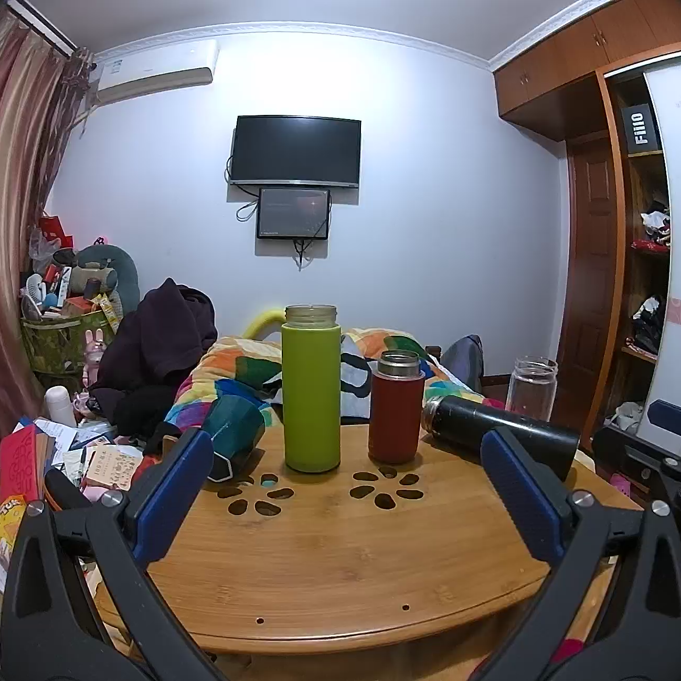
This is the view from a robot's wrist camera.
Question: A sideways reach starts at the black flask near (531, 434) and ends at the shorter red flask near (396, 408). Which image direction is that, right or left?
Answer: left

Question: A pointer held at the dark green cup should indicate the black flask near (531, 434). Which way in the image does it aim horizontally, left or right?
Answer: right

Question: In the OpenGL convention, where the camera looks down the negative z axis, which object has a z value nearer to zero, the shorter red flask near (396, 408) or the television?
Answer: the shorter red flask

Question: Stretching a string straight from the camera to each, which of the shorter red flask near (396, 408) or the television needs less string?
Answer: the shorter red flask

Question: Suppose the camera faces due south. Is the shorter red flask near (396, 408) on the east or west side of the dark green cup?
Answer: west

Question: If this photo were flipped upside down, would the television appear above the black flask near (531, 434)?
Answer: no

